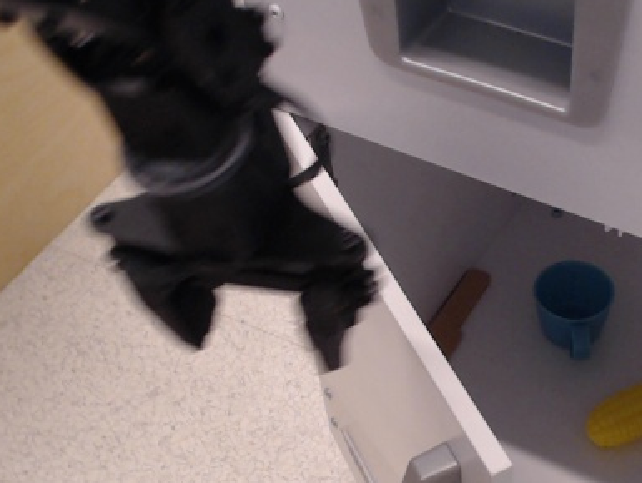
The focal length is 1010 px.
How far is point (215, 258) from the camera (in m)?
0.345
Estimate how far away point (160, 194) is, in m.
0.309
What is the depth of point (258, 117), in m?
0.337
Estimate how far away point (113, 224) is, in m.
0.358
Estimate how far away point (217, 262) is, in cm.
34.7
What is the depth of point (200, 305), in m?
0.400
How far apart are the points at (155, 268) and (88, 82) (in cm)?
8.9
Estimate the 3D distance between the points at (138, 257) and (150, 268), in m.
0.006
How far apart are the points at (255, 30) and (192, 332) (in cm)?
13.7
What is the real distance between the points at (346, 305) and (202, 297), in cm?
7.1
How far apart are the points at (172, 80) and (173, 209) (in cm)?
6.0
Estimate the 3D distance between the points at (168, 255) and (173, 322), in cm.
3.1
